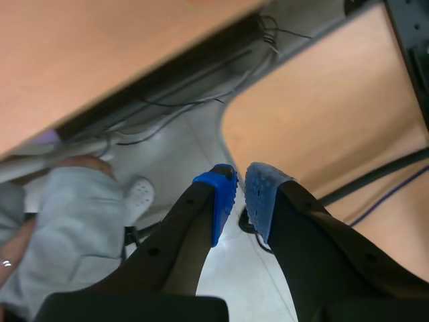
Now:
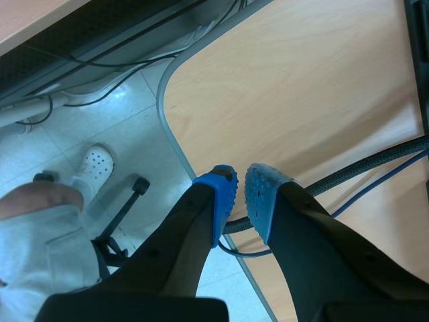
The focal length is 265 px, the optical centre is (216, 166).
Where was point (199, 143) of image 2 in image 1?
[247, 156]
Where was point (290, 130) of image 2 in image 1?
[319, 145]
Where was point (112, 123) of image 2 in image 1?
[156, 159]
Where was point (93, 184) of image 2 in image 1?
[135, 211]
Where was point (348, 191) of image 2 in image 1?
[372, 197]
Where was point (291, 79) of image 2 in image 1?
[318, 106]
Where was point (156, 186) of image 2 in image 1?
hidden
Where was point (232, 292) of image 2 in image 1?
out of view
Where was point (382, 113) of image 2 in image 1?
[394, 131]
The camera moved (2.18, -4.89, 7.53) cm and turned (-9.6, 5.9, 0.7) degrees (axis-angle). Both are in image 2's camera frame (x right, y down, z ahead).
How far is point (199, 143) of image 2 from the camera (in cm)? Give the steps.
Match in image 1: (247, 156)
Lens distortion: small
Corrected for the turn = (247, 156) rotated by (9.6, -5.9, -0.7) degrees = (219, 111)
Parallax in y = 111 - 143 = -32 px
Pixels from centre = 111 - 166 = -55 px
Depth = (focal length * move down - pixels from centre * move ahead) / parallax = (265 * (-4.89) - (-55) * 7.53) / (-32) = (-1295.85 - (-414.15)) / (-32) = -881.7 / (-32) = 27.6 cm
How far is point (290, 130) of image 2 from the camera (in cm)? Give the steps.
Match in image 1: (319, 145)
Lens distortion: small
Corrected for the turn = (319, 145) rotated by (9.6, -5.9, -0.7) degrees = (290, 100)
Parallax in y = 100 - 130 = -30 px
Pixels from centre = 100 - 166 = -66 px
Depth = (focal length * move down - pixels from centre * move ahead) / parallax = (265 * (-4.89) - (-66) * 7.53) / (-30) = (-1295.85 - (-496.98)) / (-30) = -798.87 / (-30) = 26.6 cm
